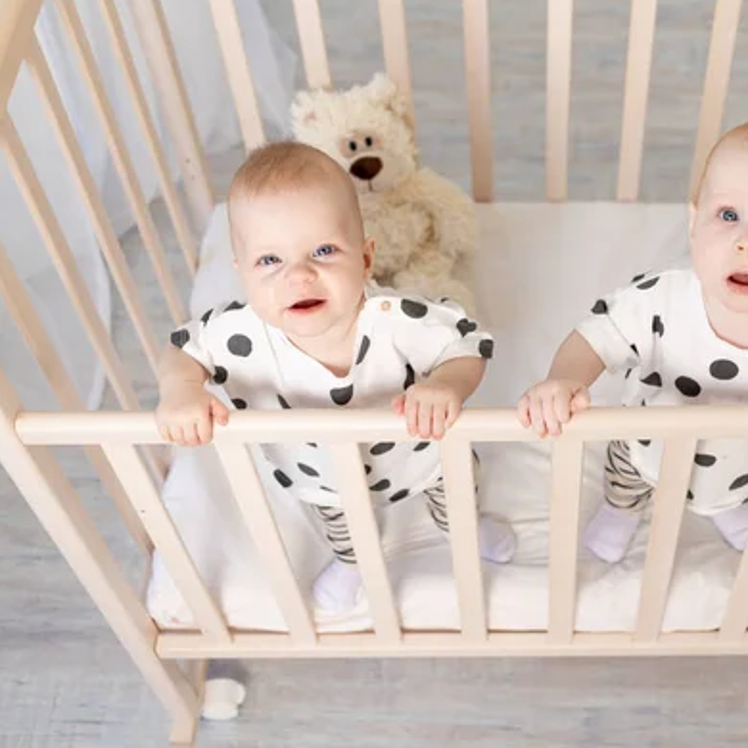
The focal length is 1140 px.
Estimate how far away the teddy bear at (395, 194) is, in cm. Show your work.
Endpoints: (345, 89), (473, 315)
Physical span: about 31.5 cm
Span in pixels = sqrt((473 - 345)^2 + (315 - 89)^2) = 260 px
Distance from the camera = focal length * physical span / span in pixels = 1140 * 31.5 / 260 = 138.1 cm
